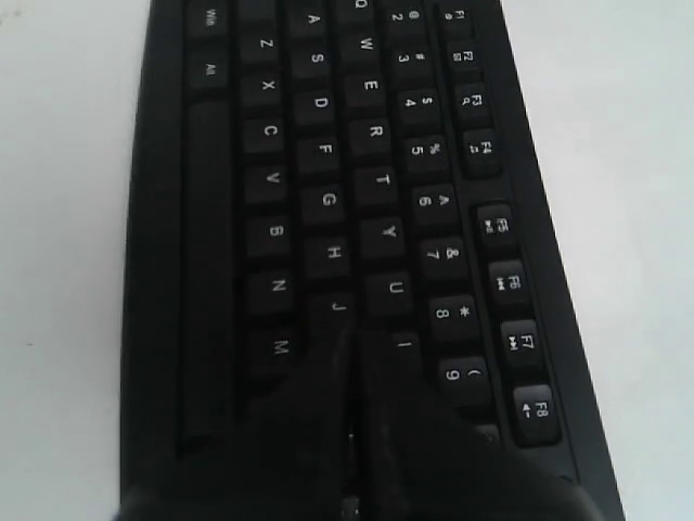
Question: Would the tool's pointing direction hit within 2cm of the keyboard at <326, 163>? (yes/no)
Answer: no

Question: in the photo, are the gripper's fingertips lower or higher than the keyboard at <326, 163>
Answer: lower

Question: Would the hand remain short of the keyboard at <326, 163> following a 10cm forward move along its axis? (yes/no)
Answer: no

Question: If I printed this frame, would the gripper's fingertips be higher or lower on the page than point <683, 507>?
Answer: higher

